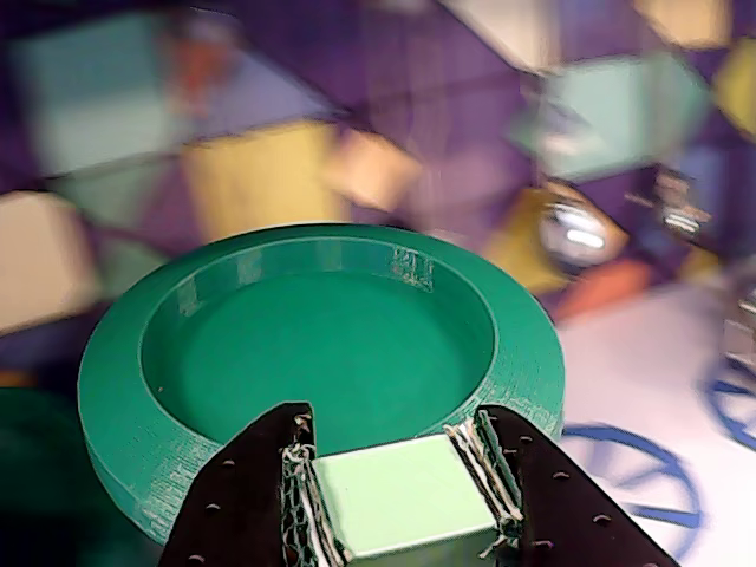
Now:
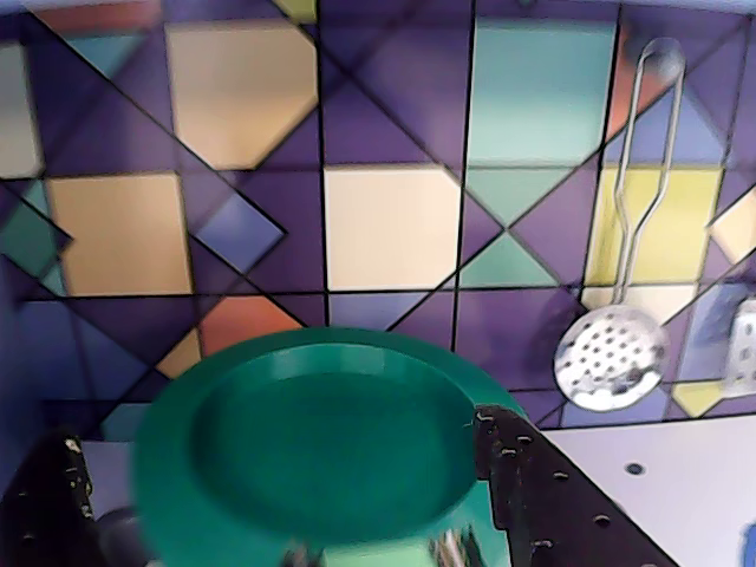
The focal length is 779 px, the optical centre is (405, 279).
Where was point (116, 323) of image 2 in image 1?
out of view
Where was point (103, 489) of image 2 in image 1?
out of view
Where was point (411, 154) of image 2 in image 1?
out of view
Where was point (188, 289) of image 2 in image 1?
out of view
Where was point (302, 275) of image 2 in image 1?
out of view
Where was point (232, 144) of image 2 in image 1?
out of view
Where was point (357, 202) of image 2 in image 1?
out of view
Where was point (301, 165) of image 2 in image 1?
out of view
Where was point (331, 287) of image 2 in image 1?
out of view
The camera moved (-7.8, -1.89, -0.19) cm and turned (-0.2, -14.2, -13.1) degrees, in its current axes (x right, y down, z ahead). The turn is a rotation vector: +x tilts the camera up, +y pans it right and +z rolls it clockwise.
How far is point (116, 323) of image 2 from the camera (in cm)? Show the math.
Same point in image 1: out of view, so can't triangulate
Depth by eye ≈ 37.7 cm
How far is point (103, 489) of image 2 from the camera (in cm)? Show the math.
Same point in image 1: out of view, so can't triangulate
Depth by eye ≈ 38.7 cm
